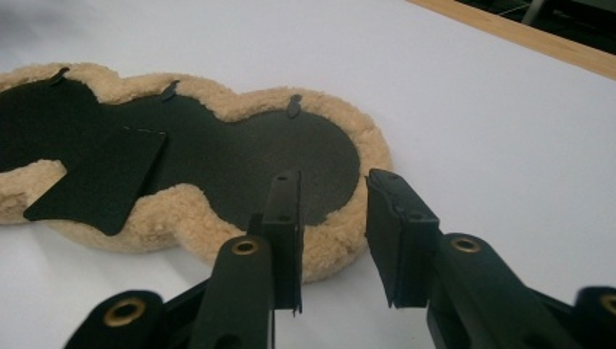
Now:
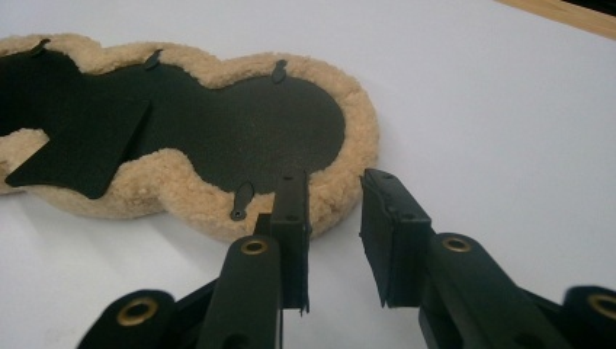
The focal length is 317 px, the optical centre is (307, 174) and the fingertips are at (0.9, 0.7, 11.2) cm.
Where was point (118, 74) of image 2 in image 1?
[135, 105]
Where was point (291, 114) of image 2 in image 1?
[307, 153]
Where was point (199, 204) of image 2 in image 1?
[216, 243]
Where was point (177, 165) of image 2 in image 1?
[194, 201]
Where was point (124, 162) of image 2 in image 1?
[140, 197]
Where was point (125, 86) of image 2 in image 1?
[142, 117]
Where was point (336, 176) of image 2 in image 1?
[352, 217]
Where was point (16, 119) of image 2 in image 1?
[35, 150]
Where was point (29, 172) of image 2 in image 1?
[47, 206]
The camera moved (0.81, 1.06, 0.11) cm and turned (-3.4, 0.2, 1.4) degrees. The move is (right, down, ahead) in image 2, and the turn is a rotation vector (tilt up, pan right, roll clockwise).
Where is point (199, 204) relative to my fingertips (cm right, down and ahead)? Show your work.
In image 1: (216, 243)
Lens distortion: small
Corrected for the turn = (216, 243) rotated by (3.4, -0.2, -1.4) degrees = (217, 226)
Disparity in y = 226 - 204 = 22 px
Pixels from centre = 226 - 174 = 52 px
Depth = (focal length · move down - pixels from centre · move ahead) / disparity = (317 · 1.06 - 52 · 0.11) / 22 = (336.02 - 5.72) / 22 = 330.3 / 22 = 15.0 cm
Right of the camera = (x - centre x) · depth / focal length = (199 - 307) · 15.0 / 317 = -5.1 cm
Down from the camera = (y - centre y) · depth / focal length = (204 - 174) · 15.0 / 317 = 1.4 cm
From the fingertips = (right, down, depth) - fingertips = (-5.1, 1.4, 15.0) - (0.9, 0.7, 11.2) = (-6.0, 0.7, 3.8) cm
Between the fingers? no
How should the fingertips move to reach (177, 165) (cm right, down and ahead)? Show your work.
In image 1: (194, 201)
Lens distortion: small
Corrected for the turn = (194, 201) rotated by (3.4, -0.2, -1.4) degrees = (194, 185)
Disparity in y = 185 - 165 = 20 px
Pixels from centre = 185 - 174 = 11 px
Depth = (focal length · move down - pixels from centre · move ahead) / disparity = (317 · 1.06 - 11 · 0.11) / 20 = (336.02 - 1.21) / 20 = 334.81 / 20 = 16.7 cm
Right of the camera = (x - centre x) · depth / focal length = (177 - 307) · 16.7 / 317 = -6.8 cm
Down from the camera = (y - centre y) · depth / focal length = (165 - 174) · 16.7 / 317 = -0.5 cm
From the fingertips = (right, down, depth) - fingertips = (-6.8, -0.5, 16.7) - (0.9, 0.7, 11.2) = (-7.7, -1.2, 5.5) cm
Between the fingers? no
